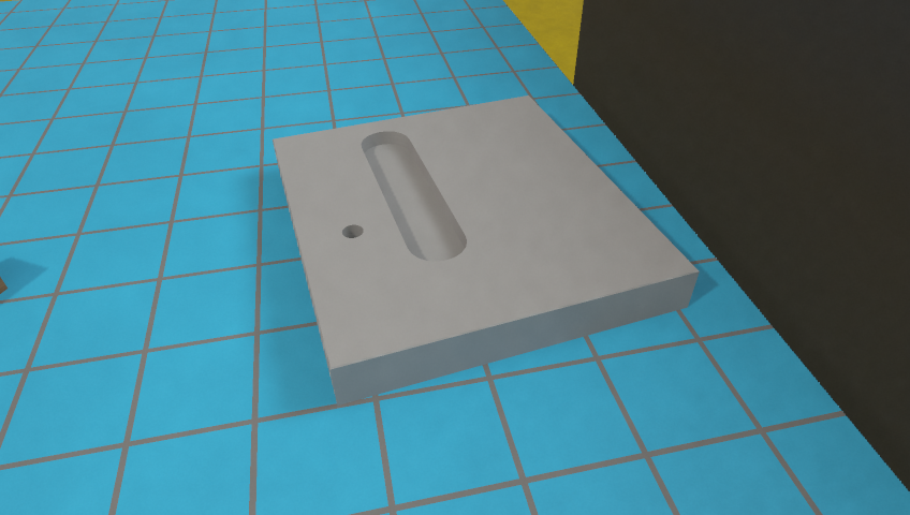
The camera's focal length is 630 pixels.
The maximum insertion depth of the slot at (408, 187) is 0.8 centimeters.
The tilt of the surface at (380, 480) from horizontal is 0°.
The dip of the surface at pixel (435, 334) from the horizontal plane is 2°.
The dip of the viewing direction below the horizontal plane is 41°.
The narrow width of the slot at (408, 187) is 2.6 centimeters.
